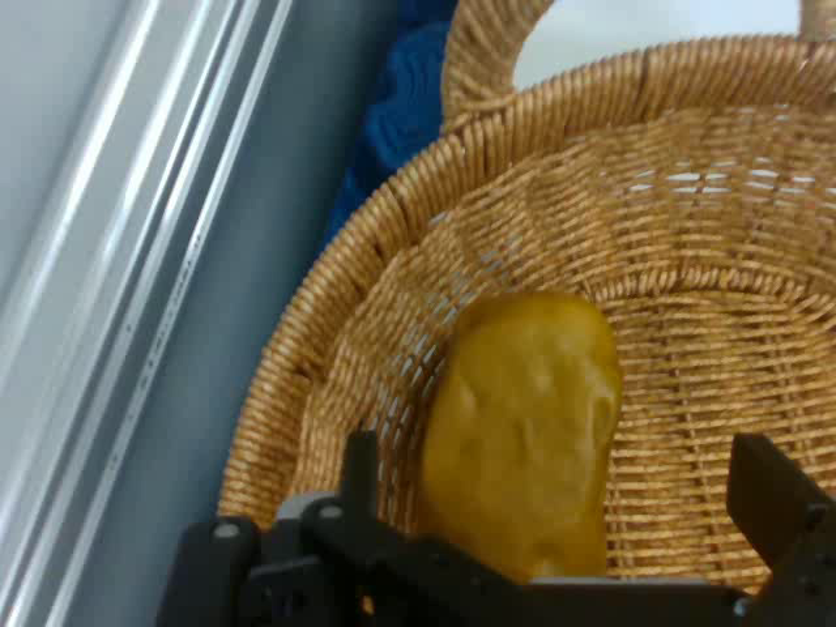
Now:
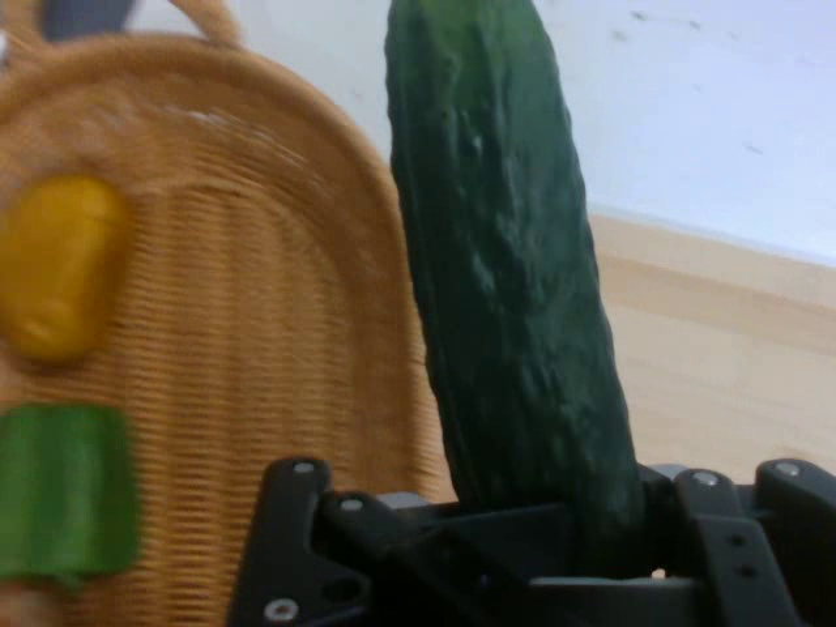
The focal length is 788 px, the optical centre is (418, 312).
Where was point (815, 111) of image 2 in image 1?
out of view
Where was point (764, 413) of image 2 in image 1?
out of view
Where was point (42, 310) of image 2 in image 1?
[546, 528]
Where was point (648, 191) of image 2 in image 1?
out of view
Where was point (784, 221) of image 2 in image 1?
out of view
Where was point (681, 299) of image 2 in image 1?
out of view
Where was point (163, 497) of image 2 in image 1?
out of view
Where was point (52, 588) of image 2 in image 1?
out of view
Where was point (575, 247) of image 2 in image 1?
out of view
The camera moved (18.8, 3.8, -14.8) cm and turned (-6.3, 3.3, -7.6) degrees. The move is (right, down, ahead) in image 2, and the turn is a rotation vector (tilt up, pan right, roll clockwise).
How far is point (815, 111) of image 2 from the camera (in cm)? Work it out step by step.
Match in image 1: out of view, so can't triangulate
Depth by eye: about 40.2 cm
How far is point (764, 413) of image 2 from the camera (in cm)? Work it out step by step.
Match in image 1: out of view, so can't triangulate
Depth by eye: about 38.0 cm
